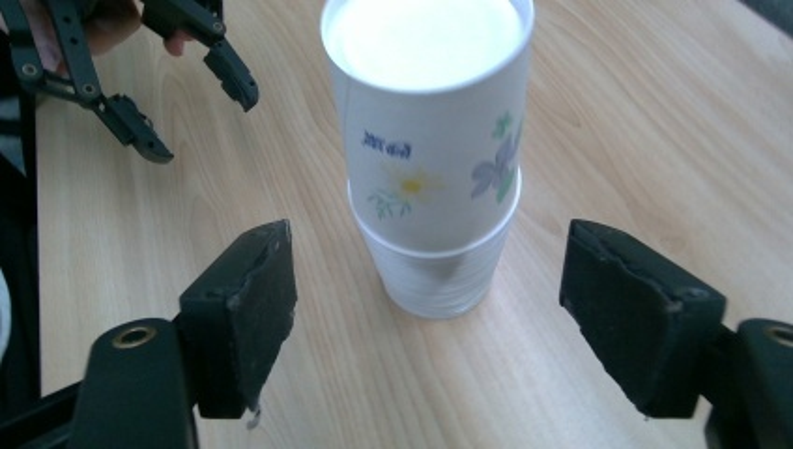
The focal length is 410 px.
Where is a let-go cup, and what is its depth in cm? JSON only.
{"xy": [427, 57], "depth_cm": 10.7}
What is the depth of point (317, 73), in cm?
35.6
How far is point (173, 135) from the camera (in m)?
0.34
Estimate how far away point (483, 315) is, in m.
0.25
